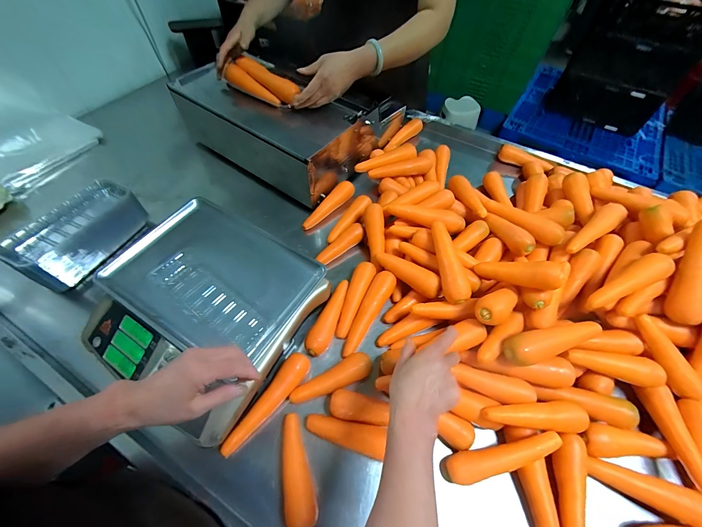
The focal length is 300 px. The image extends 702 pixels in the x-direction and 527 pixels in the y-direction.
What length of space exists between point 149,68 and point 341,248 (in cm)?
100.0

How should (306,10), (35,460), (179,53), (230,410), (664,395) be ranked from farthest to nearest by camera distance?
(306,10) → (179,53) → (664,395) → (230,410) → (35,460)

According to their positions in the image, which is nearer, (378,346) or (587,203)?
(378,346)

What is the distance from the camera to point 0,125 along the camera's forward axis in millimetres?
777

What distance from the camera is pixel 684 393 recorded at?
494 mm

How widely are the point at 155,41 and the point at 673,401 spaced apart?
158.9cm

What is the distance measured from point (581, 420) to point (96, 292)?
0.945 metres

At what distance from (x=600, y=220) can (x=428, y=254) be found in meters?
0.367

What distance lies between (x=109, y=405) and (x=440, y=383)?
374 millimetres

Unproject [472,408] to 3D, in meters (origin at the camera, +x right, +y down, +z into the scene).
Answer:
(0.194, 0.232, 0.471)

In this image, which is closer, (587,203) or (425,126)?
(587,203)

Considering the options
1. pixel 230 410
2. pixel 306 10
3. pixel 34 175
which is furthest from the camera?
pixel 306 10

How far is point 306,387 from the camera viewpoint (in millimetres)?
511

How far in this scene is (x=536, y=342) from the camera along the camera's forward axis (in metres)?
0.482

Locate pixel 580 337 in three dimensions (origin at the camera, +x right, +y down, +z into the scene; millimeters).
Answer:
(386, 125, 496)

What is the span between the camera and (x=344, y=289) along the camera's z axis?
624 millimetres

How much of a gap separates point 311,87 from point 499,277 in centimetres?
56.5

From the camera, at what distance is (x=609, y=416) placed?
47.9cm

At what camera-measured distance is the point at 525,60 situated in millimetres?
2065

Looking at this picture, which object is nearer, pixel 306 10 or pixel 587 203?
pixel 587 203

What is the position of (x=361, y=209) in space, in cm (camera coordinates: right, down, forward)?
(2.5, -13.2, 72.2)

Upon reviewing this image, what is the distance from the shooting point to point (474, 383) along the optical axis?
489 millimetres

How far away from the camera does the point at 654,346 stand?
51.3 centimetres
